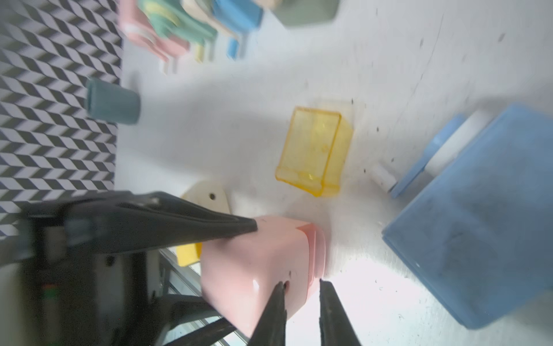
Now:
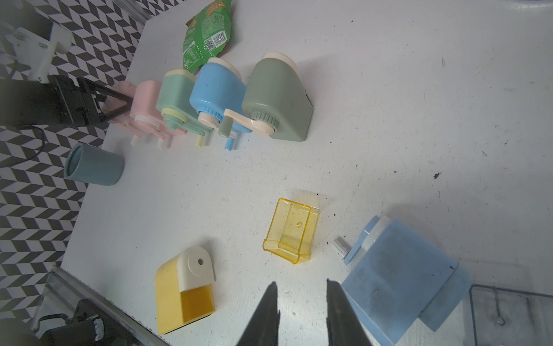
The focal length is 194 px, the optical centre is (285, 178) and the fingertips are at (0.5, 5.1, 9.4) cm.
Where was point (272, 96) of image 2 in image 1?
out of view
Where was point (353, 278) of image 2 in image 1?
[412, 215]
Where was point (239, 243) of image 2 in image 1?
[253, 175]
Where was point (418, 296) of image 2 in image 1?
[543, 246]
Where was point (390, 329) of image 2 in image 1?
[482, 300]
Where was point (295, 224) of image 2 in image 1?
[317, 144]
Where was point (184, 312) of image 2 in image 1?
[198, 247]
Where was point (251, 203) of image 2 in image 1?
[263, 126]
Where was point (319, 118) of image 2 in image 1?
out of view
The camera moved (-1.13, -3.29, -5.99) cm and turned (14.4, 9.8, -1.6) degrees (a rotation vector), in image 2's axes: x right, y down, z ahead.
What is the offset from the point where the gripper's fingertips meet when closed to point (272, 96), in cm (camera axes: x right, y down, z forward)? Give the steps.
Match in image 1: out of view, so can't triangulate
Depth by eye ≈ 20.5 cm
Right of the camera ≈ -1.4 cm
Down from the camera ≈ -8.1 cm
From the fingertips = (right, down, depth) - fingertips = (-1.4, -8.1, 20.5) - (0.5, 5.1, 9.4) = (-1.9, -13.2, 11.1) cm
Would closing now pinch that exact spot? no
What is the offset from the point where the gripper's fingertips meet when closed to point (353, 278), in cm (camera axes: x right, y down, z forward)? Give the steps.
Match in image 1: (412, 215)
Lens distortion: small
With the camera's turn undone = (412, 215) rotated by (-14.4, -9.8, 1.6) degrees = (375, 266)
Parallax in x = 375 - 353 = 22 px
Pixels from centre = 375 - 285 = 90 px
Depth = (focal length · move right - pixels from centre · move ahead) / parallax = (194 · (-1.13) - 90 · (-5.99)) / 22 = (-219.22 - (-539.1)) / 22 = 319.88 / 22 = 14.5 cm
Right of the camera ≈ 5.1 cm
Down from the camera ≈ 7.0 cm
From the fingertips = (right, down, depth) - fingertips = (5.1, 7.0, 14.5) - (0.5, 5.1, 9.4) = (4.6, 1.9, 5.1) cm
Would closing now pinch that exact spot? no
